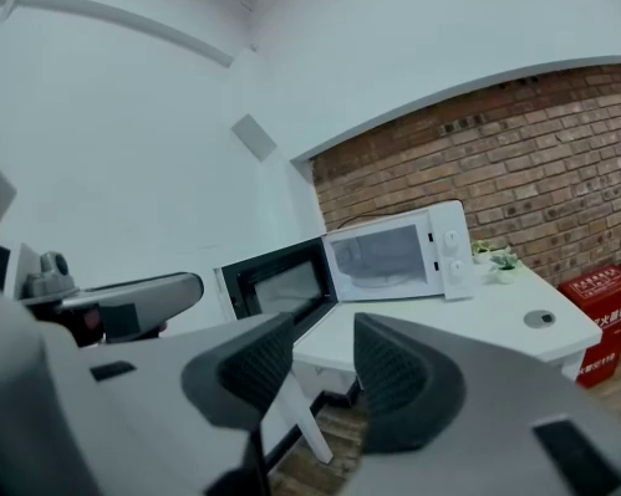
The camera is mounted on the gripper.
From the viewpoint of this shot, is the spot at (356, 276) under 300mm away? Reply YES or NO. NO.
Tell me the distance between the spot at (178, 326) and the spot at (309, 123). Estimated: 992mm.
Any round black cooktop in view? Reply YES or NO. NO.
